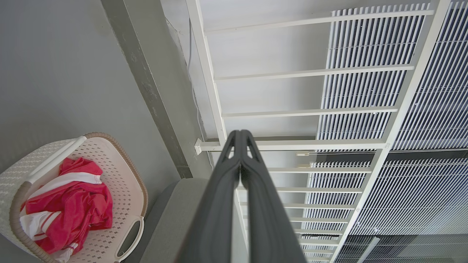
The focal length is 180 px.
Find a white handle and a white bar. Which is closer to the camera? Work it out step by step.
White handle: pixel (134, 246), depth: about 41.2 cm
White bar: pixel (405, 67), depth: about 63.5 cm
Comparison: 41.2 < 63.5
Closer: white handle
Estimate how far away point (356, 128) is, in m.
0.870
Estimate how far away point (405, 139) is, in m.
0.925
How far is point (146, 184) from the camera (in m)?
0.694
